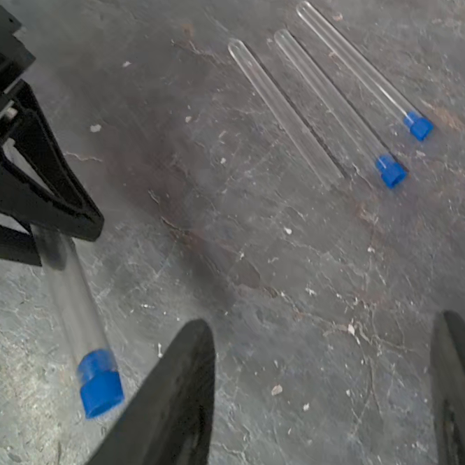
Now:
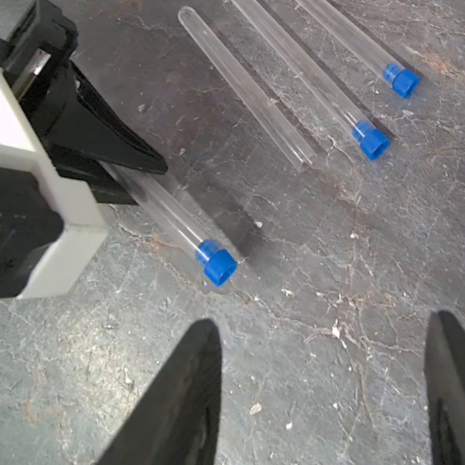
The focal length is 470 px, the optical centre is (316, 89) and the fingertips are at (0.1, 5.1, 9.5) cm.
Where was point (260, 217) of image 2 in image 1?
[290, 225]
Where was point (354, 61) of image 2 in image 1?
[378, 106]
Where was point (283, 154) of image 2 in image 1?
[314, 174]
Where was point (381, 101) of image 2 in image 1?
[398, 141]
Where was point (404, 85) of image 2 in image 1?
[420, 130]
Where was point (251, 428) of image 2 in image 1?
[272, 407]
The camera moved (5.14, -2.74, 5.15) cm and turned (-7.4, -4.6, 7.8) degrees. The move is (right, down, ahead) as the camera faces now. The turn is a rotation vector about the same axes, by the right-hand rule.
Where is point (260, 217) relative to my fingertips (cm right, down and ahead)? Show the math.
Match in image 1: (290, 225)
Lens distortion: small
Without the rotation = (290, 225) rotated by (7.4, 4.6, -7.8) degrees = (342, 161)
Shift in x = 342 - 260 = 82 px
Pixels from centre = 342 - 316 = 26 px
Depth = (focal length * move right - pixels from centre * move ahead) / shift = (470 * 5.14 - 26 * 5.15) / 82 = (2415.8 - 133.9) / 82 = 2281.9 / 82 = 27.8 cm
Right of the camera: about -3.3 cm
Down from the camera: about 7.1 cm
From the fingertips = (right, down, depth) - fingertips = (-3.3, 7.1, 27.8) - (0.1, 5.1, 9.5) = (-3.4, 2.0, 18.3) cm
Is that point where the fingertips would close? no
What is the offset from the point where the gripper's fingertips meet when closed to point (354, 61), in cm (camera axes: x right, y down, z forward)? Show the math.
Match in image 1: (378, 106)
Lens distortion: small
Without the rotation = (378, 106) rotated by (7.4, 4.6, -7.8) degrees = (415, 34)
Shift in x = 415 - 354 = 61 px
Pixels from centre = 415 - 316 = 99 px
Depth = (focal length * move right - pixels from centre * move ahead) / shift = (470 * 5.14 - 99 * 5.15) / 61 = (2415.8 - 509.85) / 61 = 1905.95 / 61 = 31.2 cm
Right of the camera: about 2.6 cm
Down from the camera: about -1.7 cm
From the fingertips = (right, down, depth) - fingertips = (2.6, -1.7, 31.2) - (0.1, 5.1, 9.5) = (2.5, -6.8, 21.7) cm
Is that point where the fingertips would close? no
